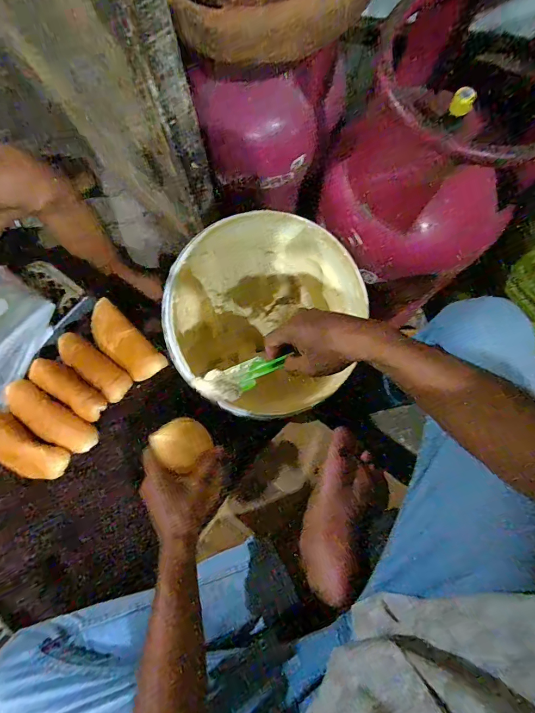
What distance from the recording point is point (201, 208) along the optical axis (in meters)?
0.706

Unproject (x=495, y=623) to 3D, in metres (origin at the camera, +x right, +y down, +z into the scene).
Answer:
(0.195, 0.228, 0.329)

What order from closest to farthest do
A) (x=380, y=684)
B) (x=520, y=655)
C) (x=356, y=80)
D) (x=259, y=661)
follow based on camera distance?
1. (x=520, y=655)
2. (x=380, y=684)
3. (x=259, y=661)
4. (x=356, y=80)

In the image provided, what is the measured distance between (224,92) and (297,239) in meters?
0.259

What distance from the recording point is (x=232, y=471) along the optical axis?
61.5 cm

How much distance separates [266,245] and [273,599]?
0.526m

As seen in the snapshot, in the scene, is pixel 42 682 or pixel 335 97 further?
pixel 335 97

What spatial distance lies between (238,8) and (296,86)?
0.403 feet

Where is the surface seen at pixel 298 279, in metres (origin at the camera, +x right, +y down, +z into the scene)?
(0.053, -0.131, 0.650)

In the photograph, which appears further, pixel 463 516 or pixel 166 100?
pixel 166 100

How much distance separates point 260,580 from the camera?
1.736 feet

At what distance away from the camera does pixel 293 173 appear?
0.669m

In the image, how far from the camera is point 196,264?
1.989ft

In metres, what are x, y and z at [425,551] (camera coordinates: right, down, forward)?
(0.177, 0.218, 0.430)

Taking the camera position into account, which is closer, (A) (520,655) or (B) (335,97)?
(A) (520,655)

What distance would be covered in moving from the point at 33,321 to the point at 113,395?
0.214 metres

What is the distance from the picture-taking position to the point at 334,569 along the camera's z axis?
496 mm

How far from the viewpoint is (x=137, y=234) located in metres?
1.062

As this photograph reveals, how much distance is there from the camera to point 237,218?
58.6cm

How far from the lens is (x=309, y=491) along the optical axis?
0.571 meters

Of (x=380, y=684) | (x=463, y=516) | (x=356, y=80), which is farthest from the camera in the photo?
(x=356, y=80)

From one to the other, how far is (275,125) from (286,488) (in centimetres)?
58.5

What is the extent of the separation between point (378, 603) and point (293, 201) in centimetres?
62.4
